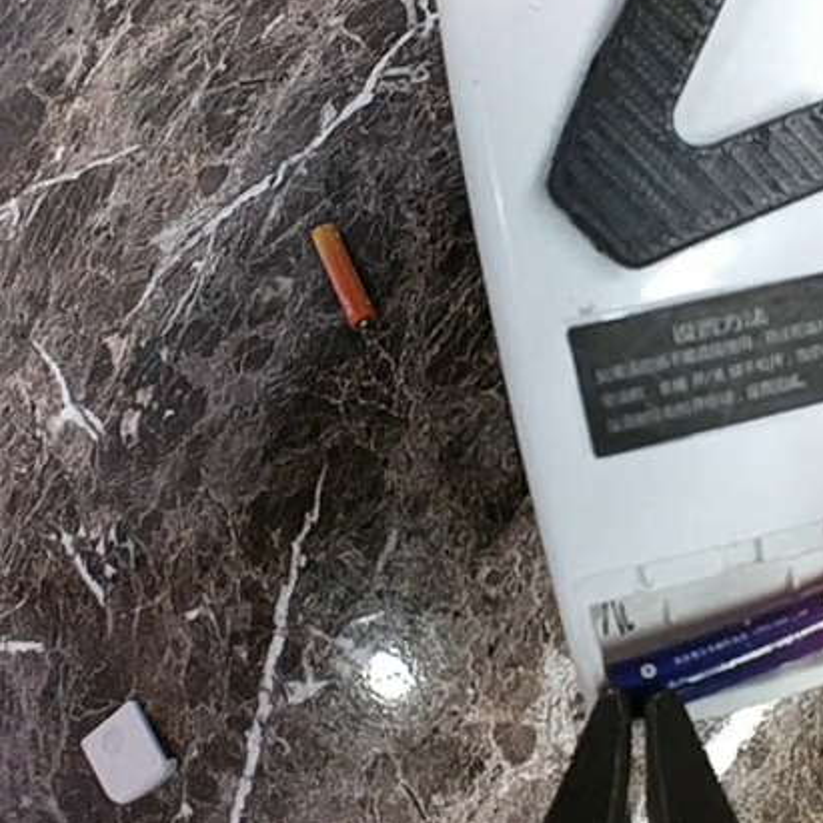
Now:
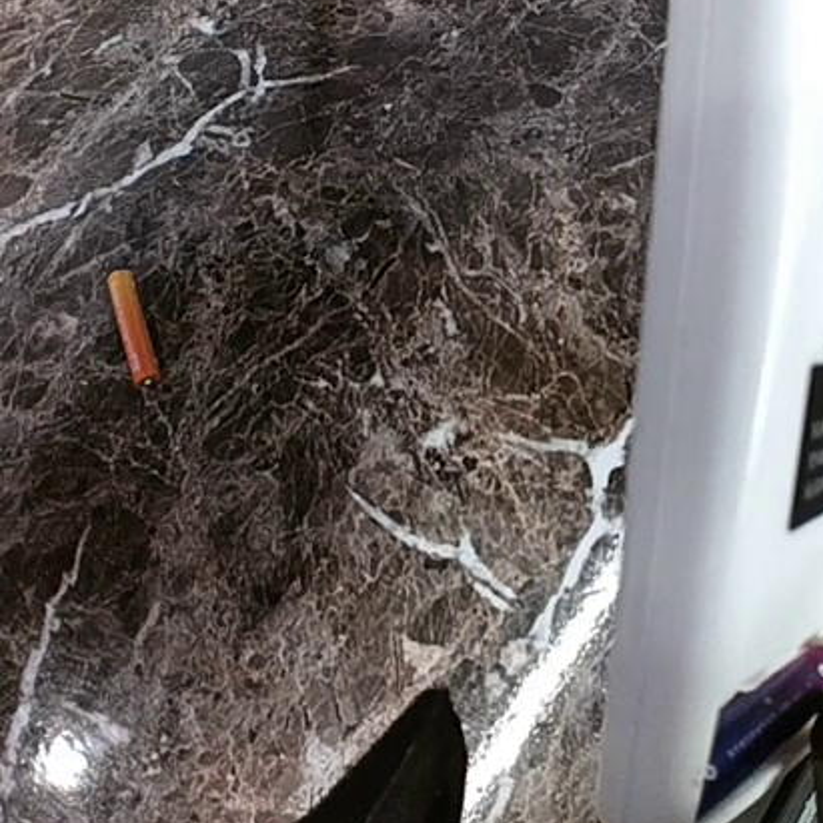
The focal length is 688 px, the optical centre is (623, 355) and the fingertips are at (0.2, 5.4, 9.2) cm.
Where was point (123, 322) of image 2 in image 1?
[332, 271]
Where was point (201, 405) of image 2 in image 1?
[419, 335]
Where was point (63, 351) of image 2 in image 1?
[283, 311]
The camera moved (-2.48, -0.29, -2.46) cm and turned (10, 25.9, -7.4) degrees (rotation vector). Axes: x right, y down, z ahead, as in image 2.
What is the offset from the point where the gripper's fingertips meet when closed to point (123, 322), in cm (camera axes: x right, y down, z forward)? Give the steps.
In image 1: (332, 271)
Lens distortion: too large to triangulate
Depth ≈ 19.5 cm
Right of the camera ≈ -17.4 cm
Down from the camera ≈ -1.1 cm
From the fingertips = (right, down, depth) - fingertips = (-17.4, -1.1, 19.5) - (0.2, 5.4, 9.2) = (-17.6, -6.5, 10.3) cm
If I closed now, would that point be between the fingertips? no
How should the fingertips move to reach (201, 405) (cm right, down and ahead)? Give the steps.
In image 1: (419, 335)
Lens distortion: too large to triangulate
Depth ≈ 20.8 cm
Right of the camera ≈ -14.7 cm
Down from the camera ≈ 1.8 cm
From the fingertips = (right, down, depth) - fingertips = (-14.7, 1.8, 20.8) - (0.2, 5.4, 9.2) = (-14.9, -3.6, 11.6) cm
If I closed now, would that point be between the fingertips? no
